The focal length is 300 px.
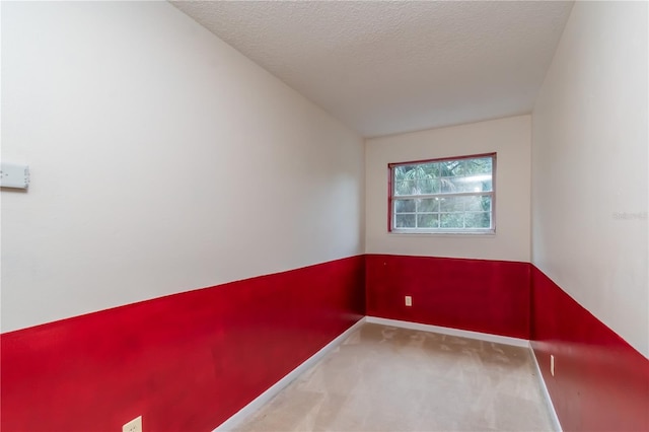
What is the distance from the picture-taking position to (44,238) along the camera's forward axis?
110 centimetres

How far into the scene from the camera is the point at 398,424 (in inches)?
75.5

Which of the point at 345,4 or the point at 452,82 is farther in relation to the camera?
the point at 452,82

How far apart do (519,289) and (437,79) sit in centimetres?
230

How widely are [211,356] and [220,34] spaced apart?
188 centimetres

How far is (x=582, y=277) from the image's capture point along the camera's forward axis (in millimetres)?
1389

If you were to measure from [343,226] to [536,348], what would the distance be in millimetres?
2055

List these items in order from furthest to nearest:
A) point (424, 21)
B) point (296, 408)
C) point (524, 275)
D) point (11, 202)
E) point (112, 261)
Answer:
1. point (524, 275)
2. point (296, 408)
3. point (424, 21)
4. point (112, 261)
5. point (11, 202)

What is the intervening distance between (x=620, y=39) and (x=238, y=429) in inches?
101

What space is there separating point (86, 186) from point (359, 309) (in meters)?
3.12

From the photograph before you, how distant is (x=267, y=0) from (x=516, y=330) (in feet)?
11.8

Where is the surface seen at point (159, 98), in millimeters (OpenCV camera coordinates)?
(-807, -573, 1487)

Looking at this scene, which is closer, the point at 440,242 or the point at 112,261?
the point at 112,261

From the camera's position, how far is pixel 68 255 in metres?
1.17

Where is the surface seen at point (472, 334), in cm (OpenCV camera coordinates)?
(162, 129, 333)

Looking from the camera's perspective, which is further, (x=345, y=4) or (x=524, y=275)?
(x=524, y=275)

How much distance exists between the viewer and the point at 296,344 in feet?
8.27

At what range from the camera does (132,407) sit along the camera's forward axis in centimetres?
138

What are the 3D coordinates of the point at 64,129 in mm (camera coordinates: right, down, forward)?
(-990, -330, 1156)

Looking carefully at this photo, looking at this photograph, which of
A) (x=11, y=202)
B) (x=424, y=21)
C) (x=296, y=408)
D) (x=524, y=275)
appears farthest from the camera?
(x=524, y=275)

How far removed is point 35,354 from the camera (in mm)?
1081

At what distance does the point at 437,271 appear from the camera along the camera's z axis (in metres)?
3.50

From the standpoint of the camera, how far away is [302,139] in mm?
2633
